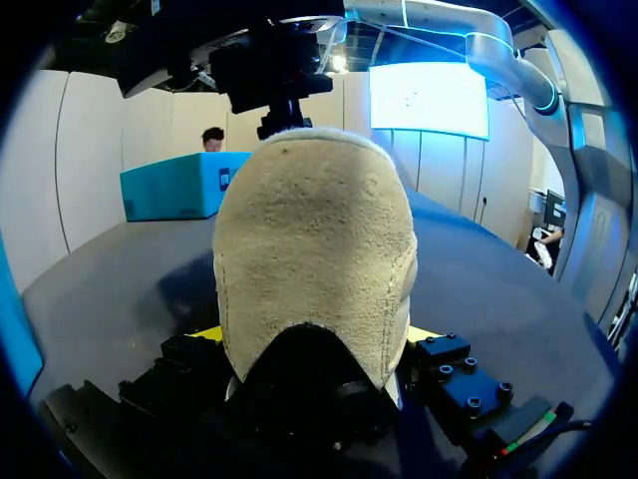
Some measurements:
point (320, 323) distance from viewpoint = 64 millimetres
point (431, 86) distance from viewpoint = 1138 millimetres
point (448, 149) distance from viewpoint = 1721 millimetres
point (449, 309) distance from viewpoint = 157 millimetres
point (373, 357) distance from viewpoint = 65 millimetres
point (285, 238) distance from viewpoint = 66 millimetres
